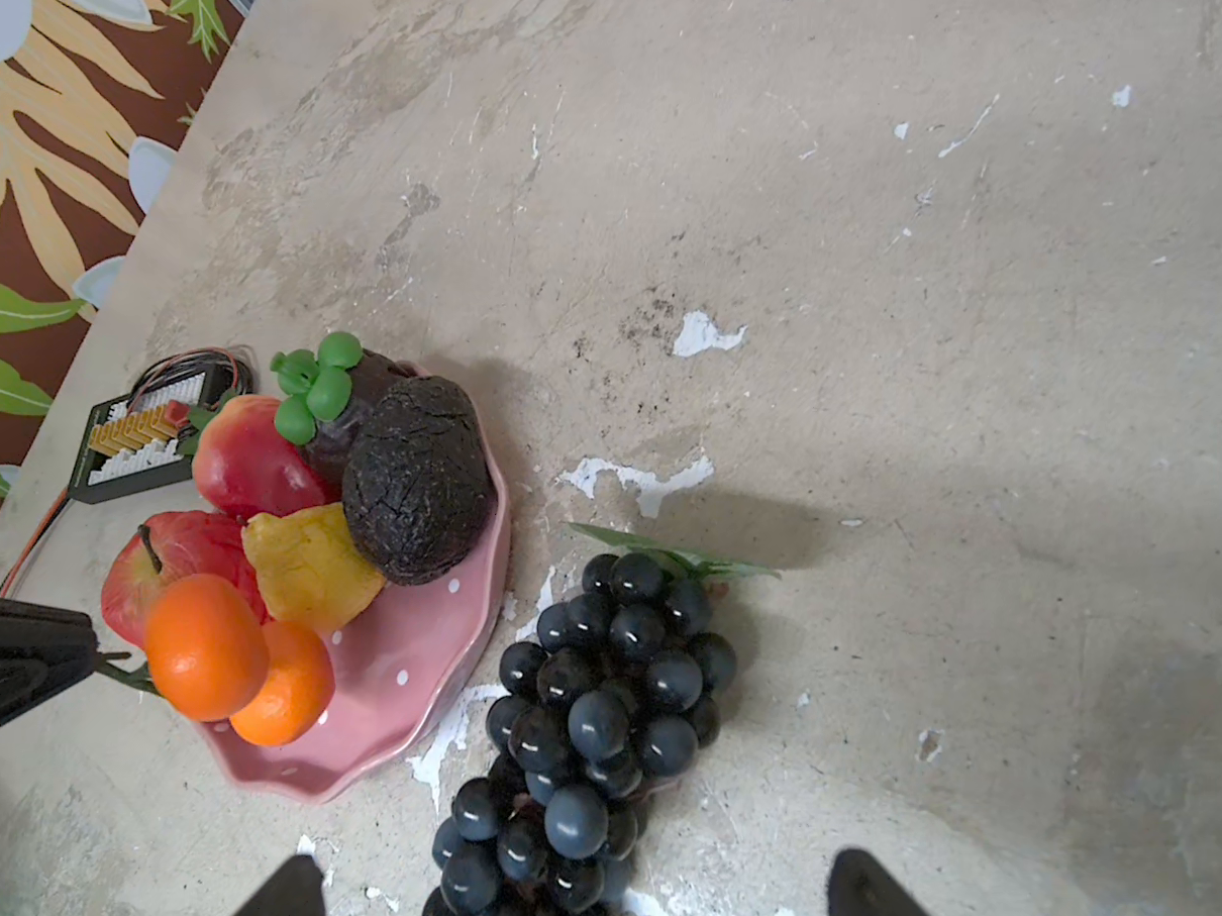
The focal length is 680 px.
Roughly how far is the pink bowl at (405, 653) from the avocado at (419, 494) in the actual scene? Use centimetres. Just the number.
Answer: 7.8
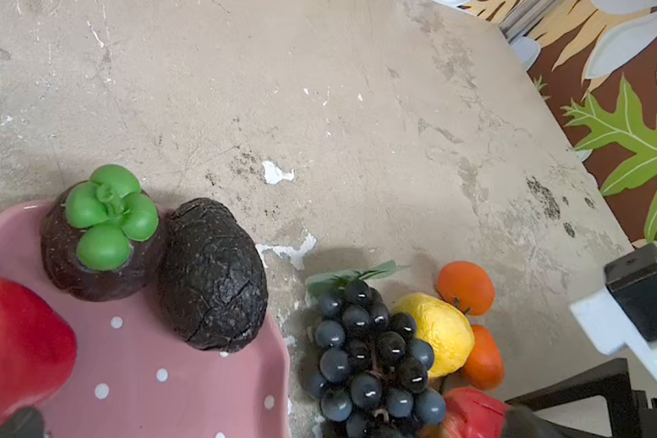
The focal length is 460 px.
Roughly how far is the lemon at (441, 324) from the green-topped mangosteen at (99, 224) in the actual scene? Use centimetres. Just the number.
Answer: 22.7
